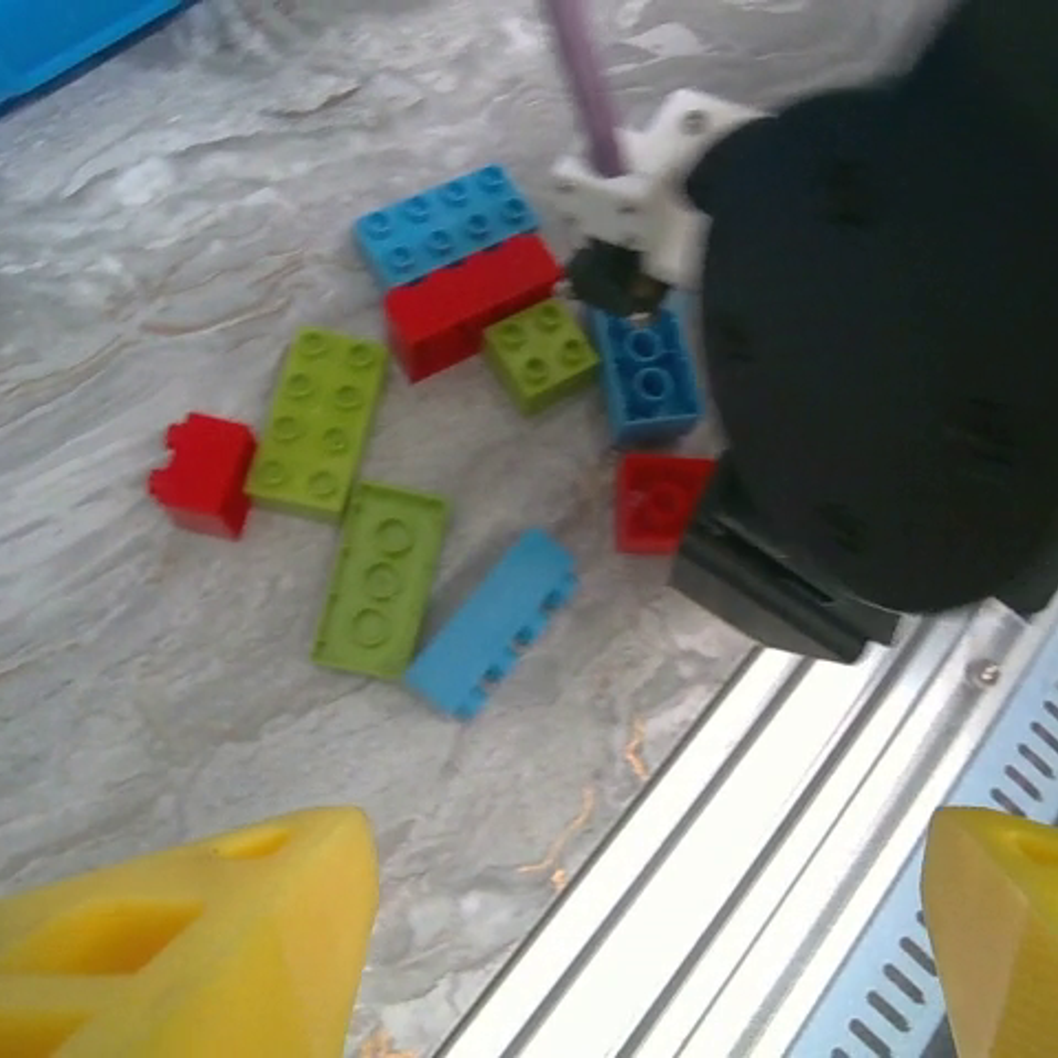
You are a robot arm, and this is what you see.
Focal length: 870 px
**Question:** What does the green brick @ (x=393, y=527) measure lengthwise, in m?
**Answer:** Roughly 0.064 m.

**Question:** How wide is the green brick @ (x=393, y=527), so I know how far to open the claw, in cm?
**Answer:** Roughly 3.2 cm.

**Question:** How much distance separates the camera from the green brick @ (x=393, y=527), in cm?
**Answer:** Roughly 29.5 cm.

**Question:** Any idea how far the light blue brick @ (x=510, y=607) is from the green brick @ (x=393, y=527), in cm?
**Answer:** Roughly 5.3 cm.

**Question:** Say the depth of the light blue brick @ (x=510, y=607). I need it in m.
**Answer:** Roughly 0.276 m.

